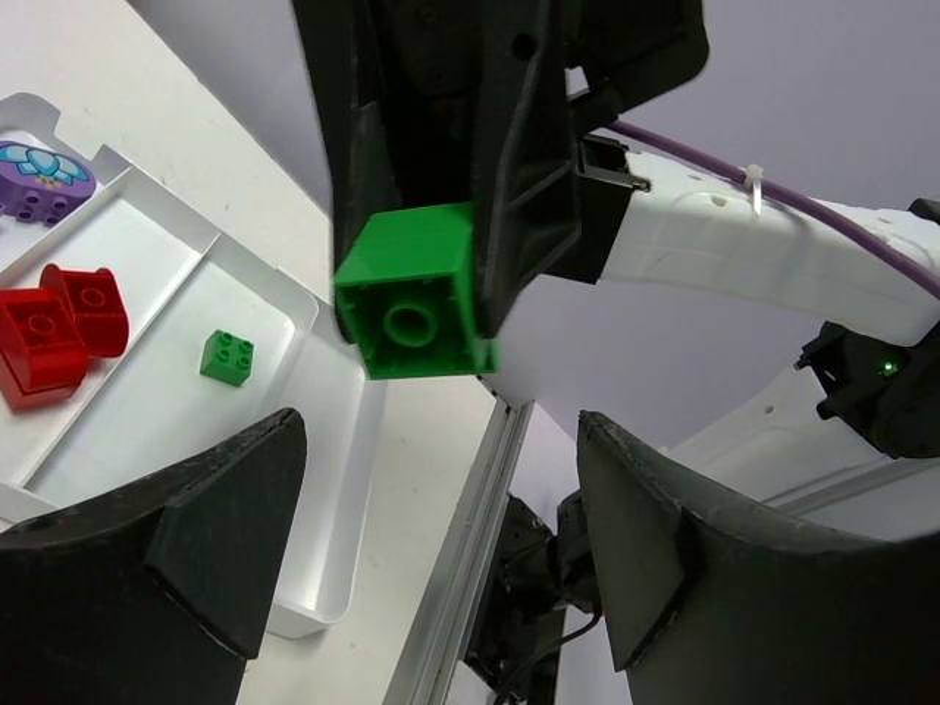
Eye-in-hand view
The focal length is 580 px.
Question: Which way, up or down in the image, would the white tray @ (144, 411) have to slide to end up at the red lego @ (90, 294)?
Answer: up

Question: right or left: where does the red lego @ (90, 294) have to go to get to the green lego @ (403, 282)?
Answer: right

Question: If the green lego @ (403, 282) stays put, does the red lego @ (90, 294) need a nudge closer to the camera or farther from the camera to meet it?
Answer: closer

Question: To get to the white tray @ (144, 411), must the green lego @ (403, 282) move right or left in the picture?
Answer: left

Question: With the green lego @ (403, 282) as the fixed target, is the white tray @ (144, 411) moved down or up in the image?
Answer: up

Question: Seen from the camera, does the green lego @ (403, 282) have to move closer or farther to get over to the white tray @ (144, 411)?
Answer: farther

